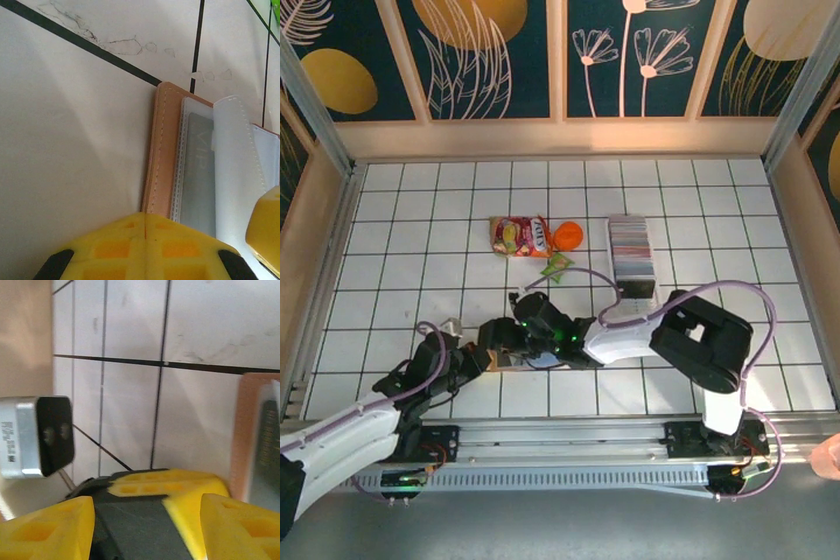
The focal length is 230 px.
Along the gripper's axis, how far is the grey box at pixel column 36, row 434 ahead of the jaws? 0.030 m
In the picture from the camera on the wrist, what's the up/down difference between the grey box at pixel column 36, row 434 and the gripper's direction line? up by 0.017 m
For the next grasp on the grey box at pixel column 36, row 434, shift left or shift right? left
